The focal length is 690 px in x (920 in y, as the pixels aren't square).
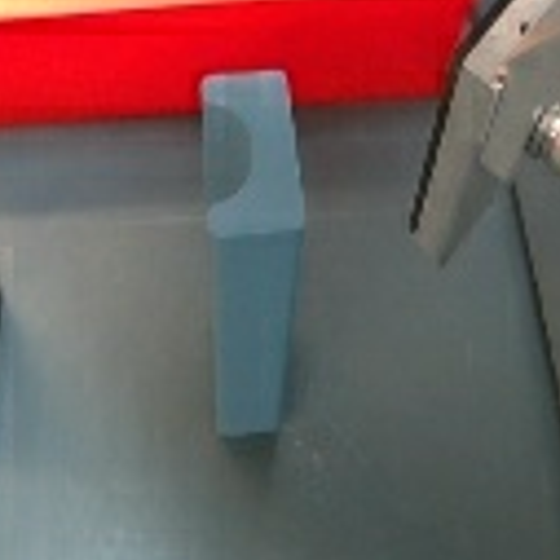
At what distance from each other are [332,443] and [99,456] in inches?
3.23

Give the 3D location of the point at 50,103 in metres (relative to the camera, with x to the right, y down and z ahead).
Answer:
(-0.098, -0.057, 0.286)

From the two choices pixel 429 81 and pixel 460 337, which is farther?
pixel 429 81

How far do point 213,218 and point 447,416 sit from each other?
0.129 metres

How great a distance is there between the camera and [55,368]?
0.833 feet

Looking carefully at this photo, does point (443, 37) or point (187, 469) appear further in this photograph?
point (443, 37)

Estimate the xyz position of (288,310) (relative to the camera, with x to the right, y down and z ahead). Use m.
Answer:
(0.002, 0.006, 0.191)

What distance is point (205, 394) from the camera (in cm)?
25.4

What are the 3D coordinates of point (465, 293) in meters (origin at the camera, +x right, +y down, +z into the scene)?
(0.073, 0.003, 0.276)

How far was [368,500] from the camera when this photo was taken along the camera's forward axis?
9.61 inches

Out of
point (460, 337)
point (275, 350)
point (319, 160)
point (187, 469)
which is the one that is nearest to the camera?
point (275, 350)

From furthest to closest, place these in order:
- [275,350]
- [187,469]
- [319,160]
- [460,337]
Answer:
[319,160]
[460,337]
[187,469]
[275,350]

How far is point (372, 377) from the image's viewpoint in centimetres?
26.1

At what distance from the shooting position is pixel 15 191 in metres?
0.281

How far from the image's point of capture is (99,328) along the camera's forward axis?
0.855 ft

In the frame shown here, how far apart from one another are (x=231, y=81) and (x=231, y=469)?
109mm

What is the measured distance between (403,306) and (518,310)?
0.148 feet

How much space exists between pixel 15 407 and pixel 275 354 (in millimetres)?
103

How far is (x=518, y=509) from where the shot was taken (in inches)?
9.69

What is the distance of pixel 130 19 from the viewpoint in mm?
261

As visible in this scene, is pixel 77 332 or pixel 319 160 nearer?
pixel 77 332

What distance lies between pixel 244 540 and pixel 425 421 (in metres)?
0.072

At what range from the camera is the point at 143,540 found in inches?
9.21
